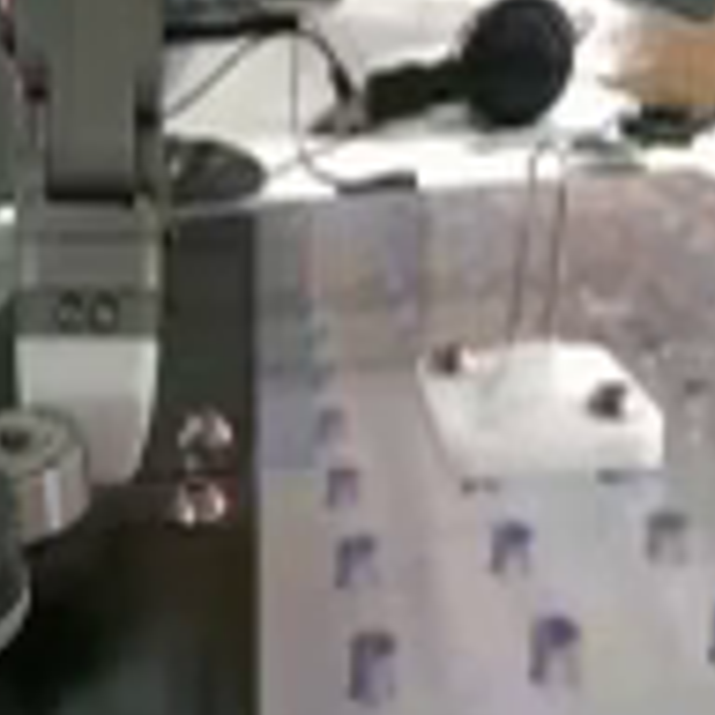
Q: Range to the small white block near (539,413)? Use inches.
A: approx. 7.4 inches
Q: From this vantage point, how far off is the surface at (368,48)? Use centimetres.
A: approx. 106.4 centimetres
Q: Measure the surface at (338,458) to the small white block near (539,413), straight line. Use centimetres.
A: approx. 3.7 centimetres
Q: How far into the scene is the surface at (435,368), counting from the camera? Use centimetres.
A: approx. 20.8 centimetres
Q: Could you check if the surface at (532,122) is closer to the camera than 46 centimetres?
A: no
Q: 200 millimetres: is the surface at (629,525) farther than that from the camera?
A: no
